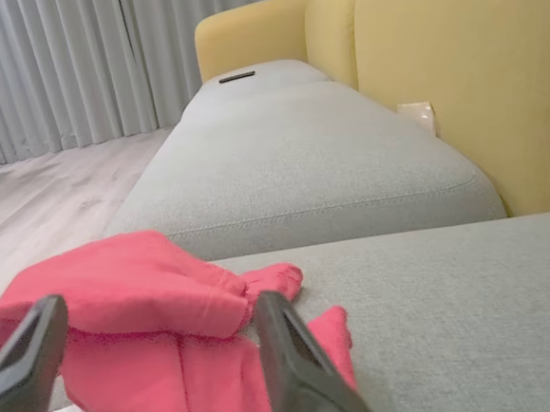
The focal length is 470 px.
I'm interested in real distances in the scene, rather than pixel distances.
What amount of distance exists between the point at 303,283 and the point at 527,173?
1.341 ft

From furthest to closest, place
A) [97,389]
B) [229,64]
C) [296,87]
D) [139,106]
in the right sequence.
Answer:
1. [139,106]
2. [229,64]
3. [296,87]
4. [97,389]

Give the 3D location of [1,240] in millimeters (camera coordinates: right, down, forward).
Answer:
(-1139, 130, 1783)

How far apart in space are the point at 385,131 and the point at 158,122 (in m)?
3.13

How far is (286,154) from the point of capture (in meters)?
0.80

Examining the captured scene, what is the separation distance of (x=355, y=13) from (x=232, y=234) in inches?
44.06

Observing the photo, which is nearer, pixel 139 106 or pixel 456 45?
pixel 456 45

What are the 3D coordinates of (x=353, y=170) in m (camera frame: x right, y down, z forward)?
(0.104, -0.047, 0.706)

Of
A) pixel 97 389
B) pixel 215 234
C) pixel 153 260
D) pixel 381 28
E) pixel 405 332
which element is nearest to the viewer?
pixel 97 389

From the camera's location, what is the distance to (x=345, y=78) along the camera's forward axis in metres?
1.70

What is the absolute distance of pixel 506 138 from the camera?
69.3 cm

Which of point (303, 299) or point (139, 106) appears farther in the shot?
point (139, 106)

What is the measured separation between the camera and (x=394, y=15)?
115.7 cm

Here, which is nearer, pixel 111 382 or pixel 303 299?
pixel 111 382

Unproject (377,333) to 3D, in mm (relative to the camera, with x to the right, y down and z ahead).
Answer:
(60, 77, 297)

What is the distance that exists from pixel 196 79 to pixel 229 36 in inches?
37.09

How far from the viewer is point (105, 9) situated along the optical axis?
3.46m

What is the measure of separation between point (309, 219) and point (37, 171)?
298.5 cm

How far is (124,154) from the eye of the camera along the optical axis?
3.05 metres

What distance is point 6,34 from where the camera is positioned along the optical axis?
11.303 ft

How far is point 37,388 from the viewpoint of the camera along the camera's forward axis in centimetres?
7.3

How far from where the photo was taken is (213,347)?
0.21 metres

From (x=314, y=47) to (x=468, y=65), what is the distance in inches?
63.84
